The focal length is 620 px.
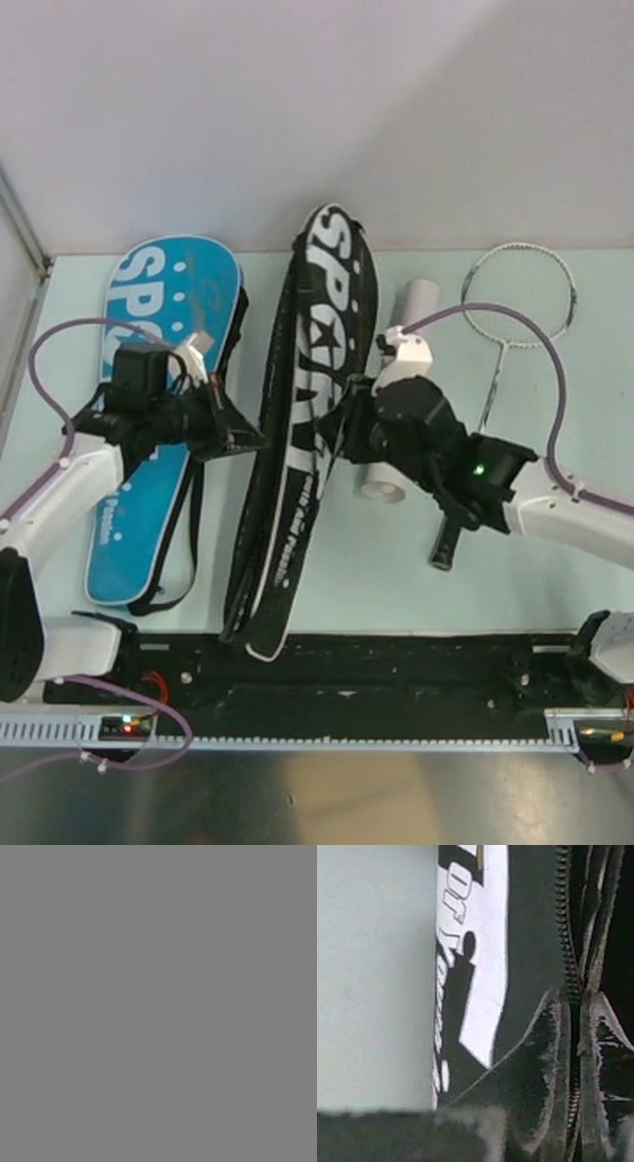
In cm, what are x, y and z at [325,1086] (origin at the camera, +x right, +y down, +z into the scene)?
(-6.0, 3.3, 27.2)

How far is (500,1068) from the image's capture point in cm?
9.7

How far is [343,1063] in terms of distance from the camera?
0.273m

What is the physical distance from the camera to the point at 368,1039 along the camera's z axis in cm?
27.7

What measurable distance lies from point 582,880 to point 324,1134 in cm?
9.7

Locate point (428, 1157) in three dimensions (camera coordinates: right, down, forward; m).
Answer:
(-0.002, 0.008, 0.035)

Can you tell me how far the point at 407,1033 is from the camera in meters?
0.289

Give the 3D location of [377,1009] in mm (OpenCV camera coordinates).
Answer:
(-41, 2, 276)

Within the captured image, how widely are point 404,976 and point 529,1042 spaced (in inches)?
6.98

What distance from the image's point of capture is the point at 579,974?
0.130 meters

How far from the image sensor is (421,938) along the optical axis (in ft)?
0.916

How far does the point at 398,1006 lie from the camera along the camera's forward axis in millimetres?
282

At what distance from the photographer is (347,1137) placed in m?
0.036

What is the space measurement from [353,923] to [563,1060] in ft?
0.575

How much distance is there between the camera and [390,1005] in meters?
0.279
